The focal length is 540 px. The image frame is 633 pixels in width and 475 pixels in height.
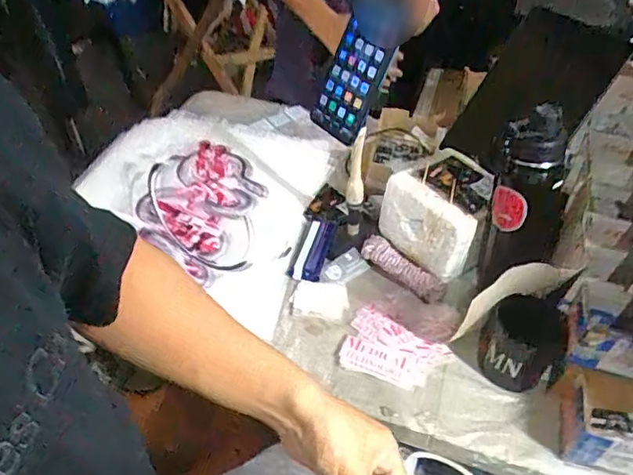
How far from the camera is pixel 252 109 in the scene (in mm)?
1159

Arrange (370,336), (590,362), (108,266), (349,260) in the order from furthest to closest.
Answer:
(349,260) > (370,336) > (590,362) > (108,266)

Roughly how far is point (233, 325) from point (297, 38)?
2.850ft

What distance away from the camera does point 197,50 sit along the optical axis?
2.514 m

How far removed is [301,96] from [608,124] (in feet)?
2.129

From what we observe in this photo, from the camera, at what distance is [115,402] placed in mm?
417

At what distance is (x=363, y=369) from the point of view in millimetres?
691

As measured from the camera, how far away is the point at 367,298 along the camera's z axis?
79.6 centimetres

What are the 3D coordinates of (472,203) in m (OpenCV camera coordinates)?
(0.214, -0.047, 0.741)

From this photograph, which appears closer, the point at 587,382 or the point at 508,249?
the point at 587,382

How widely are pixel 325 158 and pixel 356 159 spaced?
272 mm

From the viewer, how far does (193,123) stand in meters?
1.083

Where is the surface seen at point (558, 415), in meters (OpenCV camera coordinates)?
(0.287, 0.211, 0.640)

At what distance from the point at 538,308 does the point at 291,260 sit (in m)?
0.359

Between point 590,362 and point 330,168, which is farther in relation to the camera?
point 330,168

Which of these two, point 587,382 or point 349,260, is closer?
point 587,382

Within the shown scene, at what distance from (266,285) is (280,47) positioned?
70.0cm

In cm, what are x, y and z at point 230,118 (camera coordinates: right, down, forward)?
(-17.2, -23.9, 108.6)

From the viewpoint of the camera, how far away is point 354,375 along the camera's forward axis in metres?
0.683

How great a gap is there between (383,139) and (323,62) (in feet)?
0.764

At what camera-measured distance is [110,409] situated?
41.3 cm

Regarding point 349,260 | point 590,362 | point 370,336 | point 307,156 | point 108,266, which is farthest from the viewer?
point 307,156

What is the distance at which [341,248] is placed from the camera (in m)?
0.830
